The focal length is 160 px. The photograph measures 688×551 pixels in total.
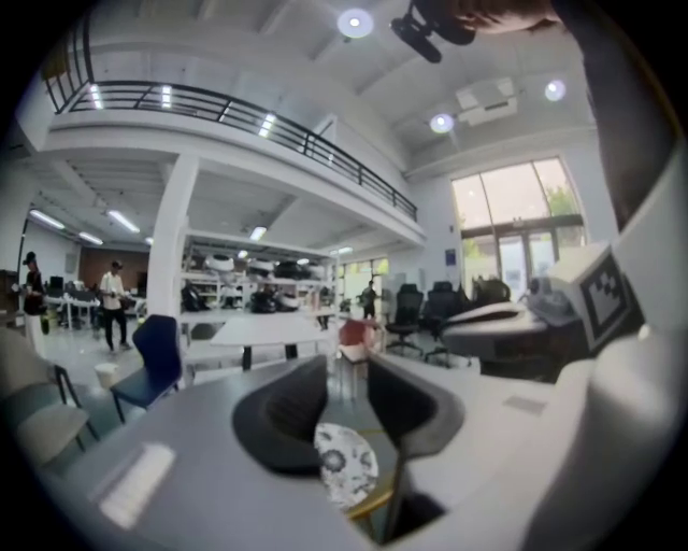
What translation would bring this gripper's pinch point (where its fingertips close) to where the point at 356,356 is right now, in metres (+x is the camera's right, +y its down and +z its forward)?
(0.105, 0.710, 1.332)

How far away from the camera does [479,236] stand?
3135 mm

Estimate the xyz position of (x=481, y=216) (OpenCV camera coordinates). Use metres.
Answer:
(3.294, -1.443, 3.090)

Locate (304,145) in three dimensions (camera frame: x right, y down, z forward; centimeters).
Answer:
(-58.0, -191.2, 195.0)

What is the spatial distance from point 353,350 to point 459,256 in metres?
3.341

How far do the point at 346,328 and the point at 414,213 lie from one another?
357.2cm

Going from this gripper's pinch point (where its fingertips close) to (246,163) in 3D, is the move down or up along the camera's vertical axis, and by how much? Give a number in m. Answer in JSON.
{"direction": "up", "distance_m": 1.226}

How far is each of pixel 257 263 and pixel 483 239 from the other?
4.567 meters

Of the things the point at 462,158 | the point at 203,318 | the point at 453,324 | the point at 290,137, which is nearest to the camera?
the point at 453,324

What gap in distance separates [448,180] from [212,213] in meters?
5.458

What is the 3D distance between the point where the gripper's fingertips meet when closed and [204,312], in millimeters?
2032

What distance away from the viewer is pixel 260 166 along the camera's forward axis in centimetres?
141.7

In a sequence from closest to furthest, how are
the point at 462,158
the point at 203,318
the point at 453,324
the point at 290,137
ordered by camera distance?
the point at 453,324 → the point at 203,318 → the point at 290,137 → the point at 462,158

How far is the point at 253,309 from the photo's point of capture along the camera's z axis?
5.425ft

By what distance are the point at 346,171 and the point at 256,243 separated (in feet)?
6.615

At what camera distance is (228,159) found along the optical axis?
3.889 ft

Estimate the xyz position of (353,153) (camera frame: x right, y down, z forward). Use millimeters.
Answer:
(174, -2482, 2792)

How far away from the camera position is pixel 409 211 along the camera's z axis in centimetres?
392.1

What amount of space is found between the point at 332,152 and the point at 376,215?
4.455 ft

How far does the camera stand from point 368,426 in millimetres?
962

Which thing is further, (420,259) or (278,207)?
(420,259)

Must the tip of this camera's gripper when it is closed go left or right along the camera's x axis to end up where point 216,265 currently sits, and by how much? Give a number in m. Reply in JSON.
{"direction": "left", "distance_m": 1.172}

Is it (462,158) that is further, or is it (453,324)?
(462,158)

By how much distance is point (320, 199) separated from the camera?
204.3 cm

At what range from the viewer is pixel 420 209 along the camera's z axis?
4.061 m

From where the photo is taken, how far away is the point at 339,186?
6.971 ft

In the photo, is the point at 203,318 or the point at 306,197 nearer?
the point at 203,318
